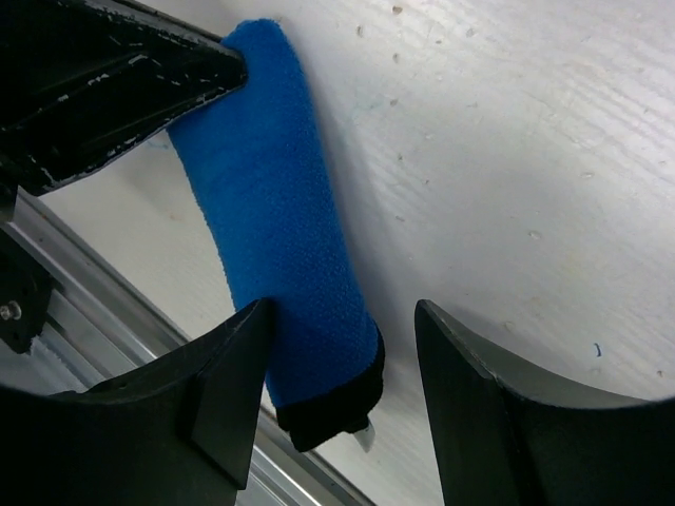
fingertips to the blue towel at (249, 148) along approach axis = 4.8 centimeters
the blue towel at (249, 148) side-to-side offset = Left by 3.5 centimeters
